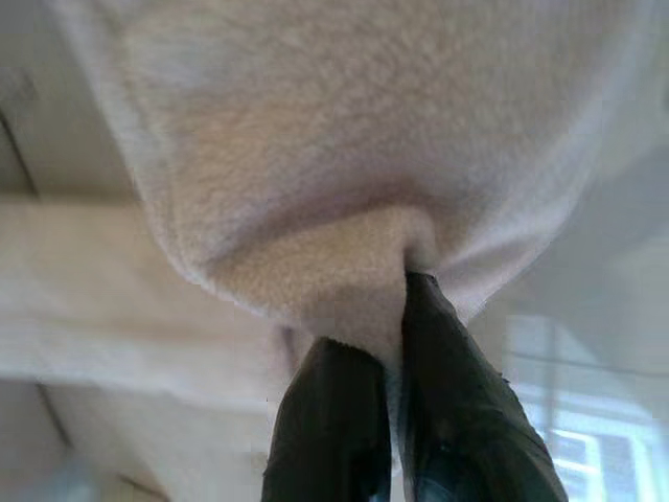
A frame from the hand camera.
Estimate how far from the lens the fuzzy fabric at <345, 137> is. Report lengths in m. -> 0.063 m
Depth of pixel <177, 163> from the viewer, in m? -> 0.065 m
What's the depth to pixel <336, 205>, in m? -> 0.066 m
